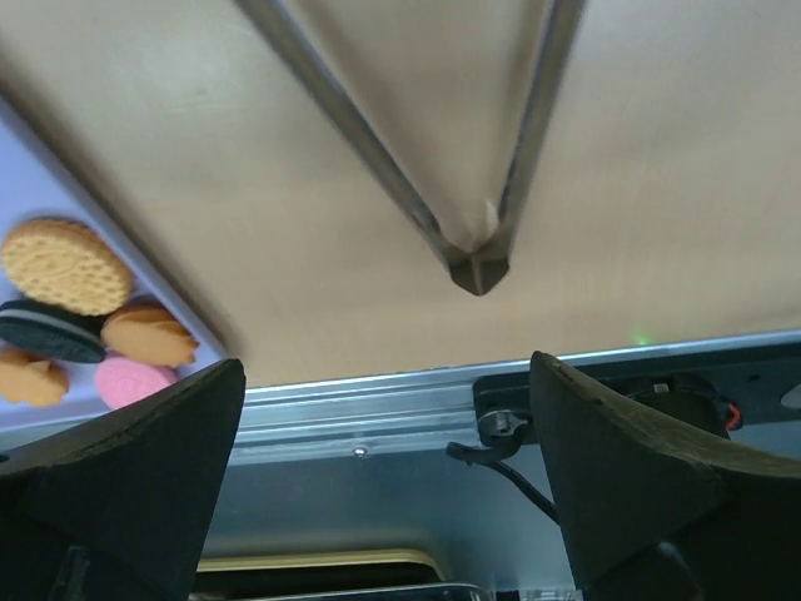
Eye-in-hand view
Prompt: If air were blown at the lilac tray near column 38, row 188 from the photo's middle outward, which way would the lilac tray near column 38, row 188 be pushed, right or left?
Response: Left.

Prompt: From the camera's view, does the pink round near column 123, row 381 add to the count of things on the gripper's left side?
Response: Yes.

